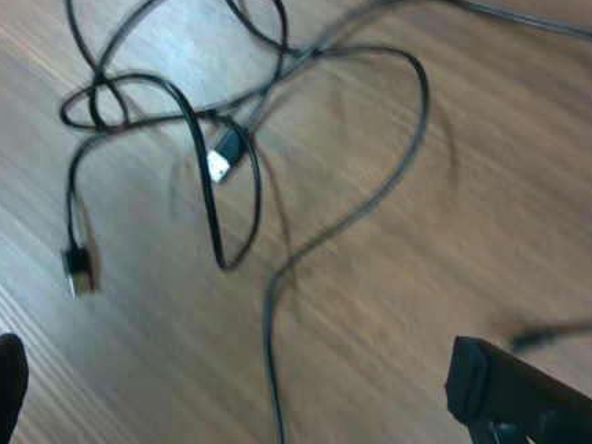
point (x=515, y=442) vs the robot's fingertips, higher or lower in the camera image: lower
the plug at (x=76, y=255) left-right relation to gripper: left
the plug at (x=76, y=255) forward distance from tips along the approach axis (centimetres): 15.5
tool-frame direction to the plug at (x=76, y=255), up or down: down
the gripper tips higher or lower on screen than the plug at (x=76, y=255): lower
